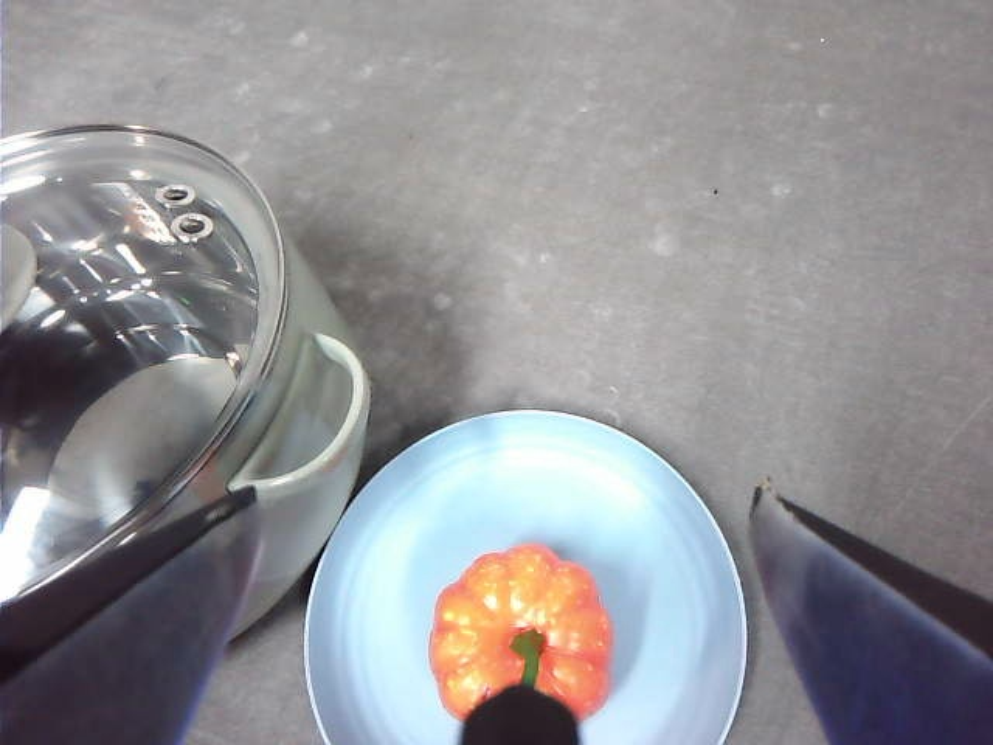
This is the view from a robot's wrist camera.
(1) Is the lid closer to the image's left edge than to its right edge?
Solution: yes
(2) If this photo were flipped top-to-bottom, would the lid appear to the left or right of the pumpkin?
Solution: left
